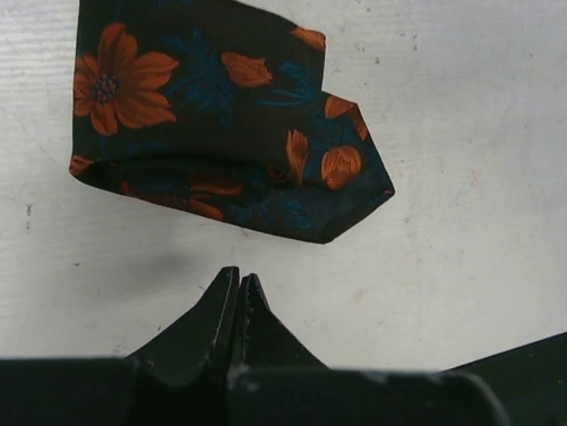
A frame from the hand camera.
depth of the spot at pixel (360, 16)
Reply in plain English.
227 mm, roughly.
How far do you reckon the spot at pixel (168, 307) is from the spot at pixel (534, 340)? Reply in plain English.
About 265 mm.
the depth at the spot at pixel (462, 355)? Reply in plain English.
About 299 mm.
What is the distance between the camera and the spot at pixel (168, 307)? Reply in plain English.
It's roughly 214 mm from the lens.
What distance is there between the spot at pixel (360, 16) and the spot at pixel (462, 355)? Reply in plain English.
Approximately 221 mm.
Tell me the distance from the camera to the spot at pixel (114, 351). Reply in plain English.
207 mm, roughly.
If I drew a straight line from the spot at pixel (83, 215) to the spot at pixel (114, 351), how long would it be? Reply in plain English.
About 68 mm apart.
